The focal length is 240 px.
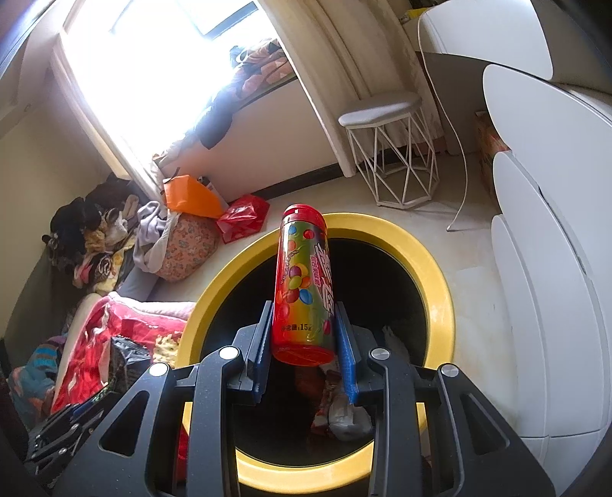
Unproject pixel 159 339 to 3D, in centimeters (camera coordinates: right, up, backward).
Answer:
(-21.2, -12.9, -27.8)

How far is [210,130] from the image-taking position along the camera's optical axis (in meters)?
1.21

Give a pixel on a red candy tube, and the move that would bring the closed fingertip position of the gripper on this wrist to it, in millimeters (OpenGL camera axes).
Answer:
[304, 283], offset (-1, 22, 22)

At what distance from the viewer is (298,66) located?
2.374ft

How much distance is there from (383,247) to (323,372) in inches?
9.71

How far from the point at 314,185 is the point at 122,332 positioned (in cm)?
131.6

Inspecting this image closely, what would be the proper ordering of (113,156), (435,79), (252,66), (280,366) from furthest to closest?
(113,156)
(252,66)
(435,79)
(280,366)

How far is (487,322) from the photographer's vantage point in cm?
47.7

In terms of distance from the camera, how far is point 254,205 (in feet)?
4.83

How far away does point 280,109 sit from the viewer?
110.0 centimetres

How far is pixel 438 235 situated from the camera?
2.493ft

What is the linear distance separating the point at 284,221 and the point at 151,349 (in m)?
0.29

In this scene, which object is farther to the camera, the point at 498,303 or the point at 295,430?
the point at 498,303

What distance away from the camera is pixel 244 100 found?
1.08 meters

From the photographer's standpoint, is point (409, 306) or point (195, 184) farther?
point (195, 184)

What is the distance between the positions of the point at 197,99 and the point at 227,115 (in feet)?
1.15

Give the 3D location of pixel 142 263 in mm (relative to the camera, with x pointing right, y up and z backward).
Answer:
(-1085, -86, -1311)

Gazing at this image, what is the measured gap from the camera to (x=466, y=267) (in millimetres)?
621
